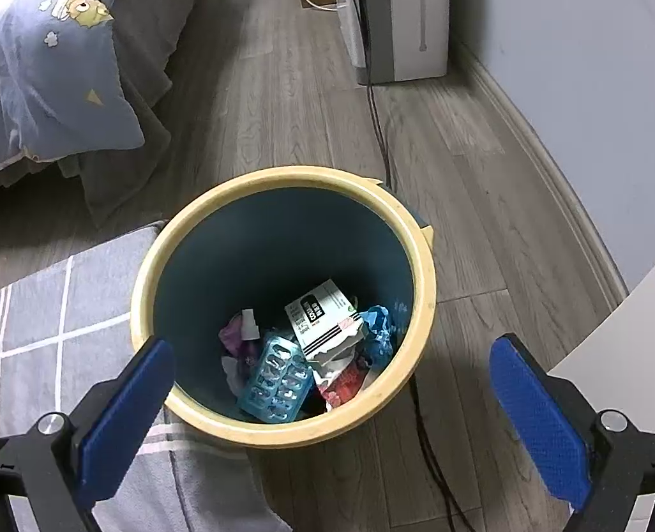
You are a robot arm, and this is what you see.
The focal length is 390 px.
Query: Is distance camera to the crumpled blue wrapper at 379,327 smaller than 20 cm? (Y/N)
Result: N
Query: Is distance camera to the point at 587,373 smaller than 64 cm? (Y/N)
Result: Y
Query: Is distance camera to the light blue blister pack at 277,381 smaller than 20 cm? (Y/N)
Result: N
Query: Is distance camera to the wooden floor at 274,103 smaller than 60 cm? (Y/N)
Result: N
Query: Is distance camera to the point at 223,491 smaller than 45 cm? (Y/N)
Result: Y
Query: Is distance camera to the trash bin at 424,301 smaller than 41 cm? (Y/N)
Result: Y
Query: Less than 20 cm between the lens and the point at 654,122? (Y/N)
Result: N
